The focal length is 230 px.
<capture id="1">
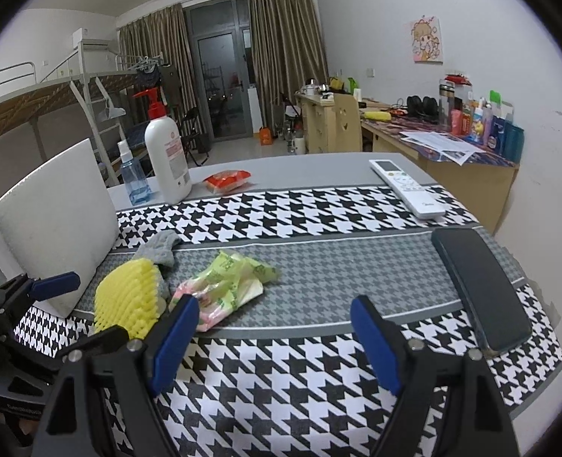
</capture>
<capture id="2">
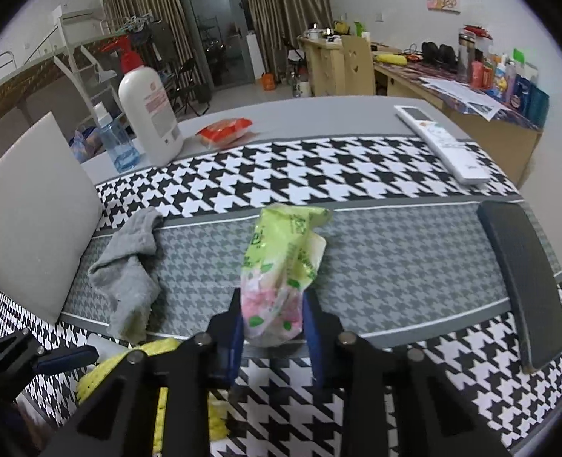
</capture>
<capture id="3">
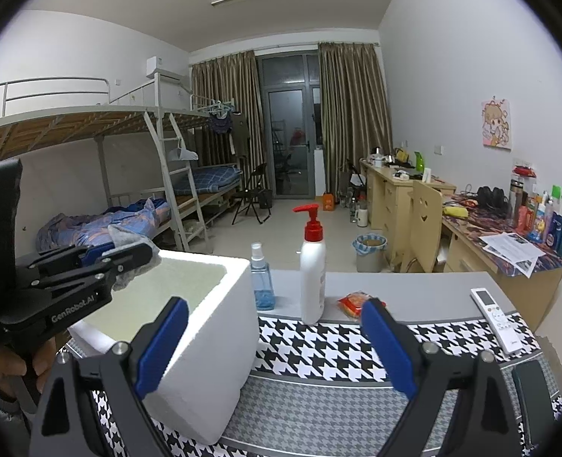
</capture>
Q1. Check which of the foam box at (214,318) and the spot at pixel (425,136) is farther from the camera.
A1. the spot at pixel (425,136)

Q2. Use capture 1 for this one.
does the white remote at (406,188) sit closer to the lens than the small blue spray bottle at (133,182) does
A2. yes

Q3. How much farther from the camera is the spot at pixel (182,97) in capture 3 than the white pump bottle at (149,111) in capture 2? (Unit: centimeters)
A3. 312.4 centimetres

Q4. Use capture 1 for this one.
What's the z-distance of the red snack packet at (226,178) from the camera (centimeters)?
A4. 35.7 centimetres

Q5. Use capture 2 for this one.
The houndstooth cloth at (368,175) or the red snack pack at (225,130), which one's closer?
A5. the houndstooth cloth

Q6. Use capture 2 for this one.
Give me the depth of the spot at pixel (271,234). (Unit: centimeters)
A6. 11.6 centimetres

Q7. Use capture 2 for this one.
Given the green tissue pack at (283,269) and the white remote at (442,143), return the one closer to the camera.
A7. the green tissue pack

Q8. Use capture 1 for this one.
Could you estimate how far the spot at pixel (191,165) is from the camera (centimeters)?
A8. 288.7 centimetres

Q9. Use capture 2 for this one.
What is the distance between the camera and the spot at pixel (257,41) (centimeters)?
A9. 261.9 centimetres

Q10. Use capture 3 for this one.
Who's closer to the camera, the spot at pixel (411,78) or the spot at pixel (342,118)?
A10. the spot at pixel (411,78)

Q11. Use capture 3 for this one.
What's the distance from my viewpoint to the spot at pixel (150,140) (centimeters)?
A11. 275.9 centimetres

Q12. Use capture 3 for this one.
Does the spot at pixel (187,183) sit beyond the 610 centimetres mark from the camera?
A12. no

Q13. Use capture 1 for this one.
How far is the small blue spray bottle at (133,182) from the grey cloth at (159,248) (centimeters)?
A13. 21.8 centimetres

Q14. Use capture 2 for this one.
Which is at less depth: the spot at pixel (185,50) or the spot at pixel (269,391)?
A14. the spot at pixel (269,391)

